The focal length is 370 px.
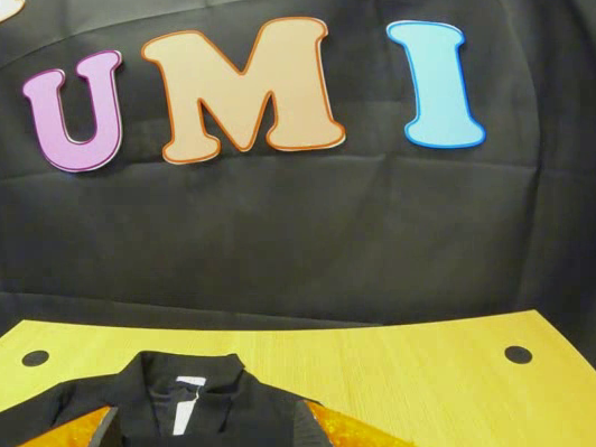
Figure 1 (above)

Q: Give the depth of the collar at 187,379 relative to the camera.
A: 0.467 m
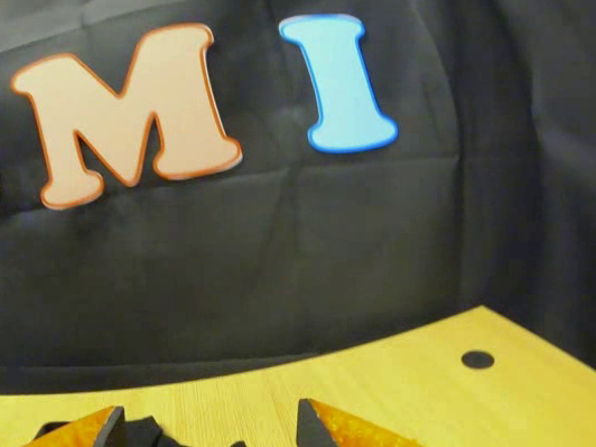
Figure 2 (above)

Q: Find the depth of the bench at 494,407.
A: 0.371 m
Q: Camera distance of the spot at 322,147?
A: 0.634 m
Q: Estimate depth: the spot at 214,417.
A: 0.415 m
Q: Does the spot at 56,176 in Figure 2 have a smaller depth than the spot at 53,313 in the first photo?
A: Yes
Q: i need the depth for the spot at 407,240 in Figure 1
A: 0.725 m
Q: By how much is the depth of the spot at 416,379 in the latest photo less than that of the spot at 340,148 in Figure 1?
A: 0.243 m
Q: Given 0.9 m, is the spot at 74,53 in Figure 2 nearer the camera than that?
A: Yes
